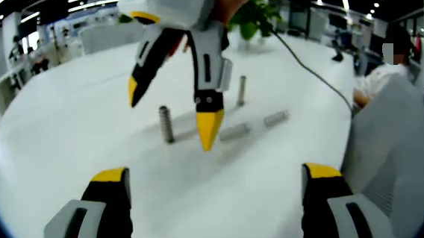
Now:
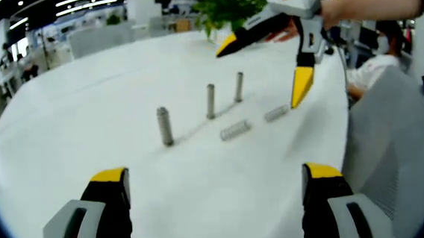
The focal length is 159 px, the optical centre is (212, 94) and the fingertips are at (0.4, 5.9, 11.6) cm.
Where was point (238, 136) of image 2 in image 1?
[237, 138]
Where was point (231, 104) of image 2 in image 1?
[234, 106]
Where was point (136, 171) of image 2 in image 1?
[136, 166]
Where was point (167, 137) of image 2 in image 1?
[168, 135]
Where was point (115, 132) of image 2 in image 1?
[119, 129]
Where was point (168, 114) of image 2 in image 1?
[169, 113]
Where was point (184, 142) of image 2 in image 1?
[185, 141]
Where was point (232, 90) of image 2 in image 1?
[235, 93]
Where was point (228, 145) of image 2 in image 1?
[228, 146]
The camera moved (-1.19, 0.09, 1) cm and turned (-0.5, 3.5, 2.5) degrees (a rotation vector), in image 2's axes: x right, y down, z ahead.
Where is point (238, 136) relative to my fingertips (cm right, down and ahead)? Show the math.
Same point in image 1: (237, 138)
Lens distortion: small
With the camera's turn undone = (237, 138) rotated by (0.5, -3.5, -2.5) degrees = (229, 135)
Disparity in x = 229 - 238 = -9 px, too small to triangulate
Depth by eye ≈ 22.0 cm
Right of the camera ≈ 3.6 cm
Down from the camera ≈ 6.0 cm
From the fingertips = (right, down, depth) - fingertips = (3.6, 6.0, 22.0) - (0.4, 5.9, 11.6) = (3.2, 0.1, 10.4) cm
If I closed now, would that point be between the fingertips? no
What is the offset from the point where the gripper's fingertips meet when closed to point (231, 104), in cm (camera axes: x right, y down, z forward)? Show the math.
Same point in image 1: (234, 106)
Lens distortion: small
With the camera's turn undone = (234, 106) rotated by (0.5, -3.5, -2.5) degrees = (225, 104)
Disparity in x = 225 - 231 = -6 px, too small to triangulate
Depth by eye ≈ 29.7 cm
Right of the camera ≈ 3.5 cm
Down from the camera ≈ 1.7 cm
From the fingertips = (right, down, depth) - fingertips = (3.5, 1.7, 29.7) - (0.4, 5.9, 11.6) = (3.1, -4.2, 18.1) cm
If I closed now, would that point be between the fingertips? no
